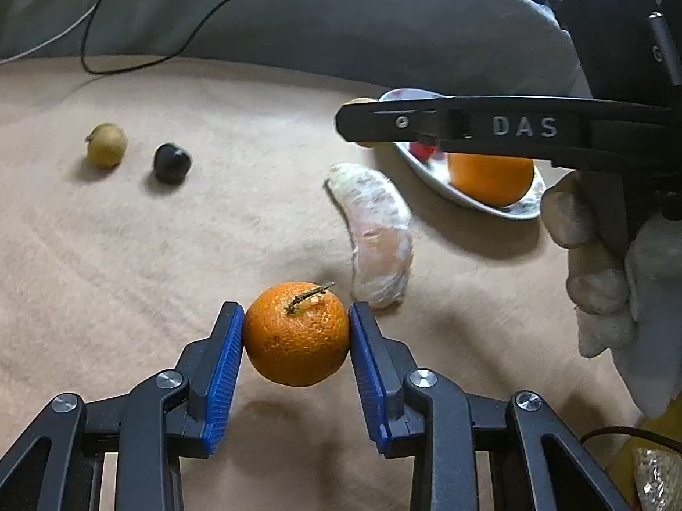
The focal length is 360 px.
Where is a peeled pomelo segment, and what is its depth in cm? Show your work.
Location: (379, 218)
Edge pixels: (351, 238), (410, 224)
Apparent size = sqrt((410 - 351)^2 + (238 - 224)^2) = 61 px
Real size: about 3.6 cm
Distance from the camera = focal length * real size / apparent size = 360 * 3.6 / 61 = 21.2 cm
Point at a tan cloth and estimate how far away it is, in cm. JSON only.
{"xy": [1, 275], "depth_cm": 13.2}
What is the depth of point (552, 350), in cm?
18.5
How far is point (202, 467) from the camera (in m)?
0.107
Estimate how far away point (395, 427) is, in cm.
6.4
